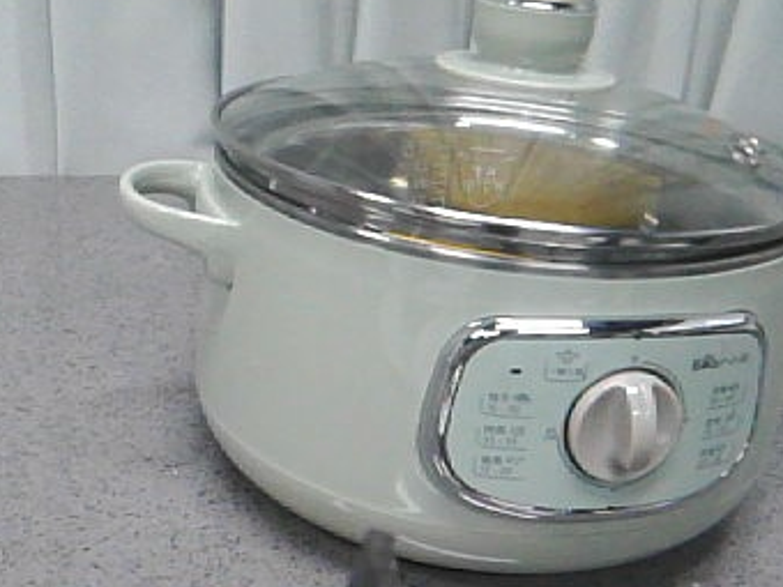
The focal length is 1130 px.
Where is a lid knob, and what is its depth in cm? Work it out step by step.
Position in the image: (533, 28)
Endpoints: (474, 19), (590, 35)
Size in pixels = √((590 - 474)² + (35 - 19)²) = 117 px
Physical size ≈ 4.3 cm
Distance = focal length · physical size / size in pixels = 1130 · 4.3 / 117 = 41.5 cm
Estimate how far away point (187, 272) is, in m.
0.672
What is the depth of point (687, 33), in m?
0.895
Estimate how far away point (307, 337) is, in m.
0.390
